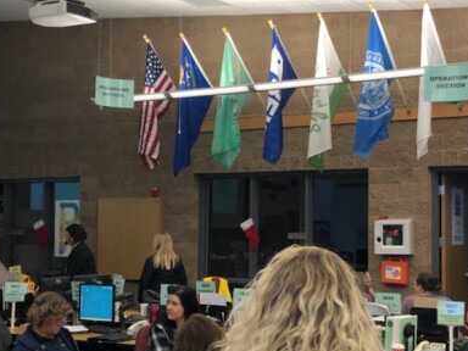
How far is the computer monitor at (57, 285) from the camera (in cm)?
958.6
